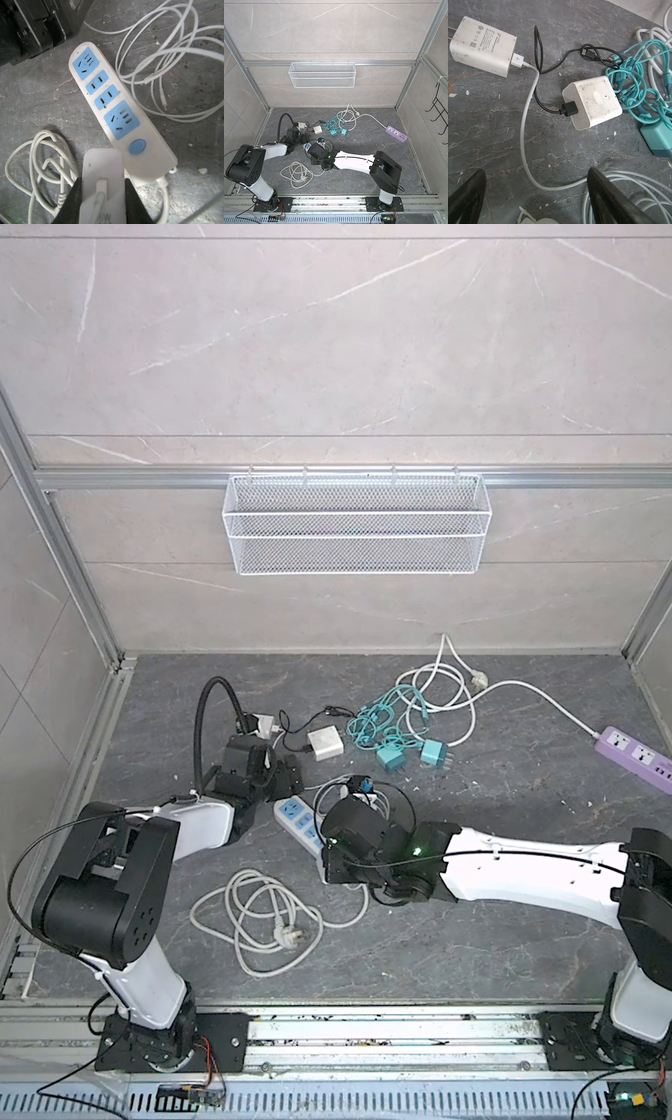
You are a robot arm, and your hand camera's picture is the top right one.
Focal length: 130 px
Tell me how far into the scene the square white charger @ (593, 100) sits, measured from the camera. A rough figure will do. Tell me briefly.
In camera coordinates, the square white charger @ (593, 100) has a depth of 16cm.
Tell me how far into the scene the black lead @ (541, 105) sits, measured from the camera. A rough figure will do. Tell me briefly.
In camera coordinates, the black lead @ (541, 105) has a depth of 15cm.
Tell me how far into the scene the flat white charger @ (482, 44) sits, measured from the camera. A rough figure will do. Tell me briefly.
In camera coordinates, the flat white charger @ (482, 44) has a depth of 12cm.
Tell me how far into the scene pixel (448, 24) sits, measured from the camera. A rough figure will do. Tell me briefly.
In camera coordinates, pixel (448, 24) has a depth of 13cm.
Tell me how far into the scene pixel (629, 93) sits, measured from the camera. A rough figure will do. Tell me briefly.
In camera coordinates, pixel (629, 93) has a depth of 23cm.
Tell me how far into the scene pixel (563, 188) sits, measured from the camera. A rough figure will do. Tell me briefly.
In camera coordinates, pixel (563, 188) has a depth of 15cm.
